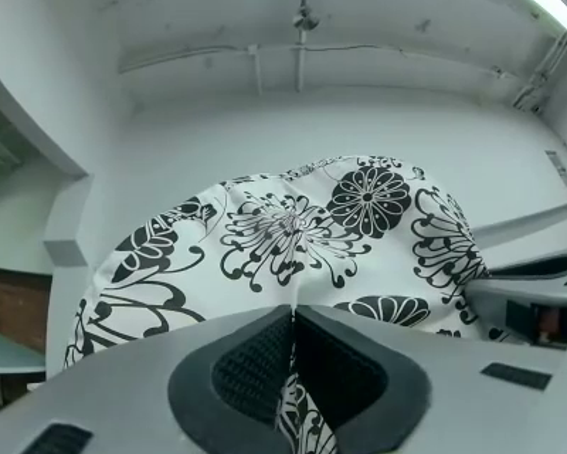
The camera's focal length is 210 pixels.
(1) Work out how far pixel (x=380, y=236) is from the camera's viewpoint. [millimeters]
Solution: Approximately 166 mm.
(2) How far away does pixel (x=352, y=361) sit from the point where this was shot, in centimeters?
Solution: Approximately 6.7 cm.
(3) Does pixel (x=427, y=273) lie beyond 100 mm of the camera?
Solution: yes
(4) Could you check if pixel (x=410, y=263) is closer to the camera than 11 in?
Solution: yes
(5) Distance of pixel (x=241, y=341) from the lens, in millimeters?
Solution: Pixel (x=241, y=341) sits about 72 mm away.
